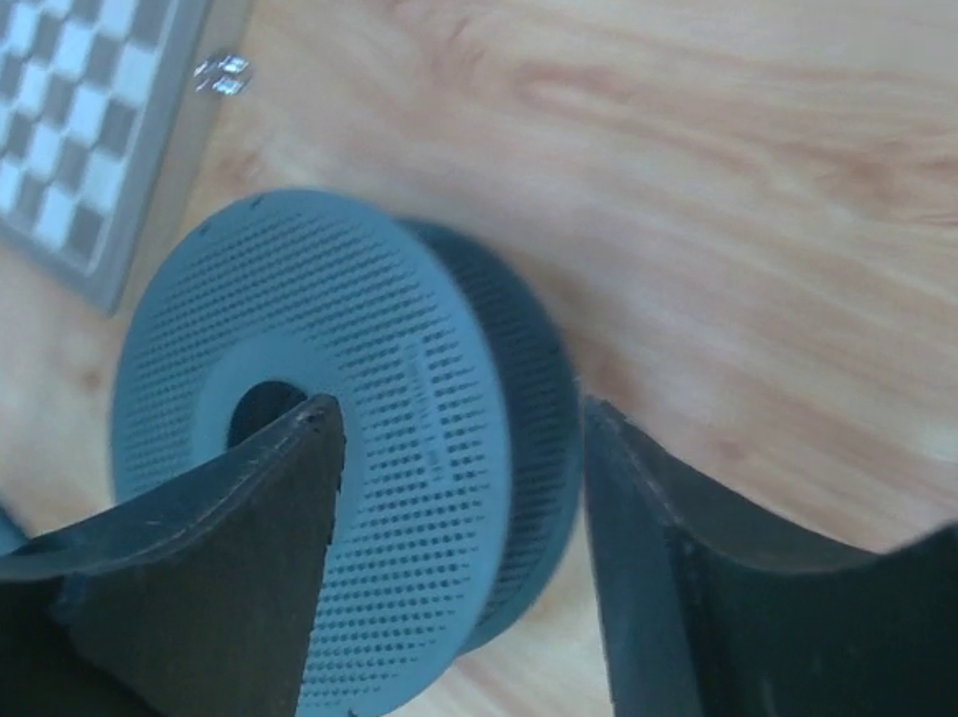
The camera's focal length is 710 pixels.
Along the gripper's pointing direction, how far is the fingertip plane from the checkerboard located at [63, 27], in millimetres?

317 mm

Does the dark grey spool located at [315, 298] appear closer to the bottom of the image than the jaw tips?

no

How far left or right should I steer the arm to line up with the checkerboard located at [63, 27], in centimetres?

24.3 cm left

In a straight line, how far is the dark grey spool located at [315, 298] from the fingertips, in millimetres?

125 mm

